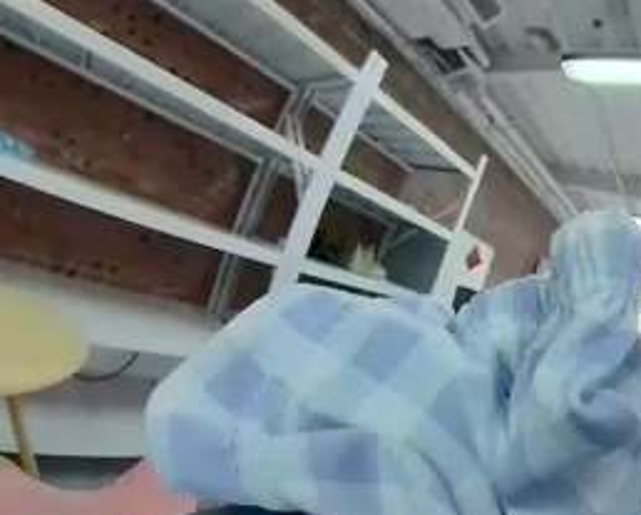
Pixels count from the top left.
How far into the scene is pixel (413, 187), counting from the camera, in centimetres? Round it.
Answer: 283
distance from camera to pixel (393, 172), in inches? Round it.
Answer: 106
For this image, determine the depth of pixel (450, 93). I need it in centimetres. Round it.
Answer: 262
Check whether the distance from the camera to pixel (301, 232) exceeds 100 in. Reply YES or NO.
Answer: NO.
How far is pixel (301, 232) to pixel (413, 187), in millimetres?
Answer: 1424
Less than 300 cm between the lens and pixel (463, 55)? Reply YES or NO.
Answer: YES.
